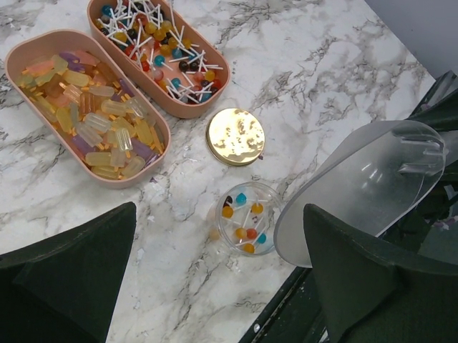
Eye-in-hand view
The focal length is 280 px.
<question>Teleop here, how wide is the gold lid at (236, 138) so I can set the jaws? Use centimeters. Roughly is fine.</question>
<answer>8 centimeters.</answer>
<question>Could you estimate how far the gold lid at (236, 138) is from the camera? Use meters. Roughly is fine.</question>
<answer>0.39 meters.</answer>
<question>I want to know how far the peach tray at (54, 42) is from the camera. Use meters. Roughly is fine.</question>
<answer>0.32 meters.</answer>
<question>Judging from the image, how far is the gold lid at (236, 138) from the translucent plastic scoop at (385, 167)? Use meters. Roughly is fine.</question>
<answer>0.23 meters.</answer>
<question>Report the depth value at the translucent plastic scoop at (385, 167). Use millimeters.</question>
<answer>179 millimeters.</answer>
